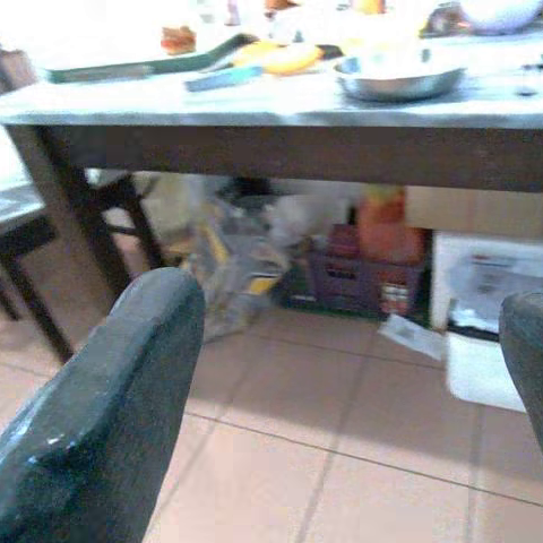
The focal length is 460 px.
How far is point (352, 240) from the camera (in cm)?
116.9
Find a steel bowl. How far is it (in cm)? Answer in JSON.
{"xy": [430, 76], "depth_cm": 45.4}
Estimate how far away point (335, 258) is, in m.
1.178
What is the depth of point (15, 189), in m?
1.017
